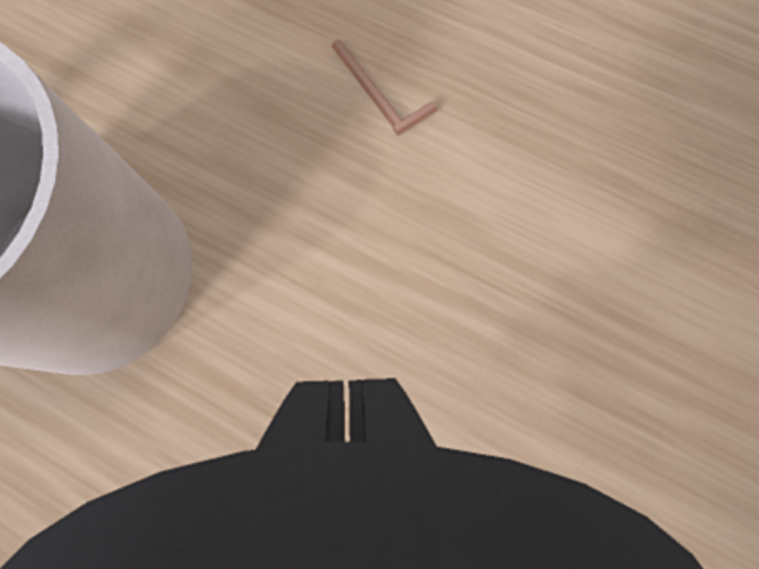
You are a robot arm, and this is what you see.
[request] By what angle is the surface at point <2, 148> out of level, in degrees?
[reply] 90 degrees
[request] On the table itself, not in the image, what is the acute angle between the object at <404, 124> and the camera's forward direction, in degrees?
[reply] 34 degrees
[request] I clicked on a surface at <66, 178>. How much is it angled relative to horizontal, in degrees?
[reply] 90 degrees
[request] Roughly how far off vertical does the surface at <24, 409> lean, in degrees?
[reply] 90 degrees
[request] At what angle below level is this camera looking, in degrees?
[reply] 78 degrees
